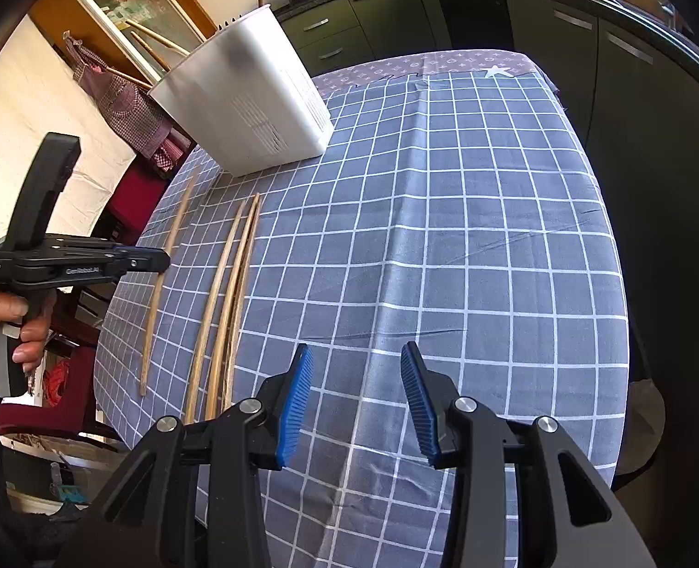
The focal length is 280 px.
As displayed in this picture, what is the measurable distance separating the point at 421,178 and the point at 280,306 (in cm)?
14.0

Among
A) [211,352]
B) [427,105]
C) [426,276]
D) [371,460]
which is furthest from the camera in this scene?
[427,105]

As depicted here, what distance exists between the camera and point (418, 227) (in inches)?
7.08

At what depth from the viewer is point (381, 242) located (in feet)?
0.61

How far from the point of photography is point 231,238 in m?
0.25

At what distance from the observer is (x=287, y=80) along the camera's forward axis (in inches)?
7.29

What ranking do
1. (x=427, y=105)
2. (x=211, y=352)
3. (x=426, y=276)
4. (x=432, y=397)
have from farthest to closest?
1. (x=427, y=105)
2. (x=211, y=352)
3. (x=426, y=276)
4. (x=432, y=397)

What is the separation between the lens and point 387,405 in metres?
0.14

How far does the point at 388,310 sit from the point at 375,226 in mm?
62

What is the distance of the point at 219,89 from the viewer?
18.2 centimetres

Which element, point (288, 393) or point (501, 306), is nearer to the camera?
point (288, 393)

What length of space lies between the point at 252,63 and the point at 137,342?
31.2 centimetres

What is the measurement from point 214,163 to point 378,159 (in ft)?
0.91

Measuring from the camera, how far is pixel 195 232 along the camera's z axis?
0.963ft

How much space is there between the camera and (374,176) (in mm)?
215

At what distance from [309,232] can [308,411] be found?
13.0cm

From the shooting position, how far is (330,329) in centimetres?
17.4

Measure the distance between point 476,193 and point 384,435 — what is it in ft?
0.53

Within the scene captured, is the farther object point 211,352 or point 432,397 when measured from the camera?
point 211,352

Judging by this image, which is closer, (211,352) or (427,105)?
(211,352)

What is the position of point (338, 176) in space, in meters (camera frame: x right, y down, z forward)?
(-0.009, -0.092, 0.231)

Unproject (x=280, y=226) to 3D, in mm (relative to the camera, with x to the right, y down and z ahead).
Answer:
(-59, -49, 233)

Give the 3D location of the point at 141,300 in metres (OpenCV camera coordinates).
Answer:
(-0.267, 0.021, 0.293)
